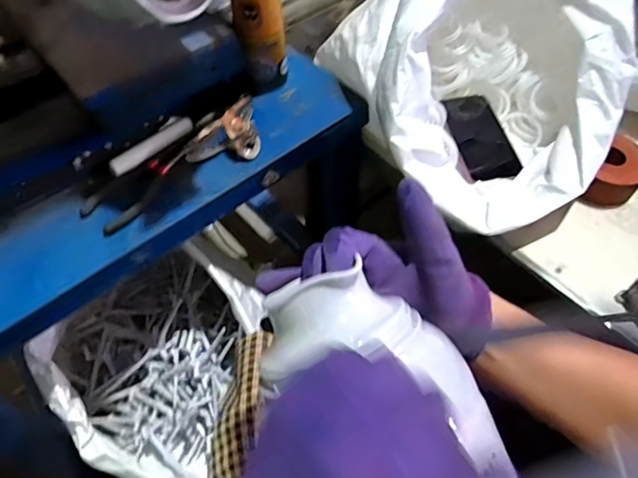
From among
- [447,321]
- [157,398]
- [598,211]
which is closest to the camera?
[447,321]

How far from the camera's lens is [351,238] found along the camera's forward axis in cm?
32.9

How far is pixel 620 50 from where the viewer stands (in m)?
0.585

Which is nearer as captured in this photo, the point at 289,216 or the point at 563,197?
the point at 563,197

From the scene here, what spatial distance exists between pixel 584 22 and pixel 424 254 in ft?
1.530

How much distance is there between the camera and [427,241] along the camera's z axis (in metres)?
0.332

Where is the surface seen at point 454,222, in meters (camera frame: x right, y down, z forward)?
(0.162, -0.021, 0.570)

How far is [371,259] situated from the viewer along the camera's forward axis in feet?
1.115

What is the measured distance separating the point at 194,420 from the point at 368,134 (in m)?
0.489

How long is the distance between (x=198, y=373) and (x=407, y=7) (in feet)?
1.858

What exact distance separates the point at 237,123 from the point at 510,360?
40.4 centimetres

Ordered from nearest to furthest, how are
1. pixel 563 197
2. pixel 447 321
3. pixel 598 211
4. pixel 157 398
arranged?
pixel 447 321
pixel 563 197
pixel 598 211
pixel 157 398

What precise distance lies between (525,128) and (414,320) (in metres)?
0.486

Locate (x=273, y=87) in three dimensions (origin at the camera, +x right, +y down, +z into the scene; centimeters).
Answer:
(-6.5, -21.8, 67.8)

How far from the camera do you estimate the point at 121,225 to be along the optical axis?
0.559 metres

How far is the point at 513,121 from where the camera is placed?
693 millimetres

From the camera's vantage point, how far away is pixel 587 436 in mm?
365

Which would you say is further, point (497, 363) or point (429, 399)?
point (497, 363)

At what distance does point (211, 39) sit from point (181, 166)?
0.158m

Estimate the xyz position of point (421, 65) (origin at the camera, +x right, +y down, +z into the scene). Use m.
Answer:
(0.123, -0.207, 0.554)

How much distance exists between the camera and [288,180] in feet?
3.639

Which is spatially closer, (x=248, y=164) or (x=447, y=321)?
(x=447, y=321)

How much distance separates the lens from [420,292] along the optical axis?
34.4 centimetres
